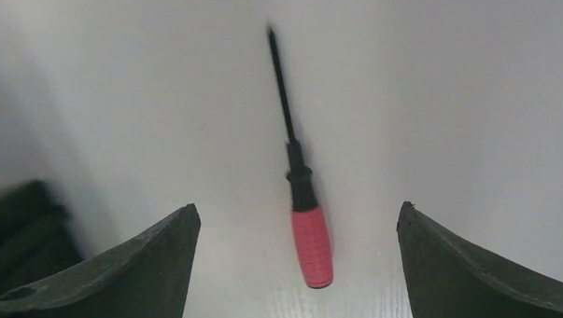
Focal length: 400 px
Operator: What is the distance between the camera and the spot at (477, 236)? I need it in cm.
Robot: Around 27.0 centimeters.
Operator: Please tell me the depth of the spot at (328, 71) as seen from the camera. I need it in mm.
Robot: About 246 millimeters.
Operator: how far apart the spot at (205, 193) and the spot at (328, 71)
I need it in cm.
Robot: The distance is about 11.5 centimeters.
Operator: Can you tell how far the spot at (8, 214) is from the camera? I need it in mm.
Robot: It's 235 millimeters away.
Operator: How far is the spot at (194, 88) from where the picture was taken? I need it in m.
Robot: About 0.256 meters.
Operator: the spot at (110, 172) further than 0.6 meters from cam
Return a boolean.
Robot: False
